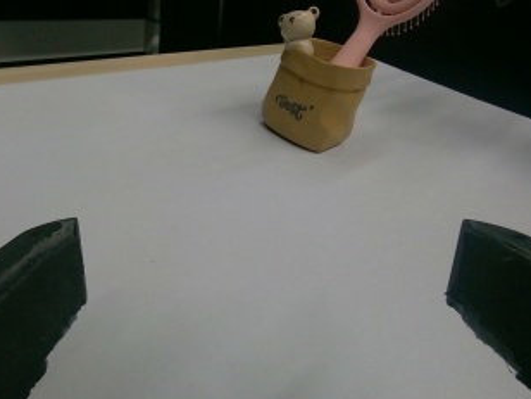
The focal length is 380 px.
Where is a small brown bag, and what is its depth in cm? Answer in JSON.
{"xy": [318, 88], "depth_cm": 30.1}
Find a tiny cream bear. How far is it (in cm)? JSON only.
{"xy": [297, 21], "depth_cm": 29.7}
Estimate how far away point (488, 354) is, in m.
0.191
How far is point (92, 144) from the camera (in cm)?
28.4
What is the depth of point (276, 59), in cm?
56.5
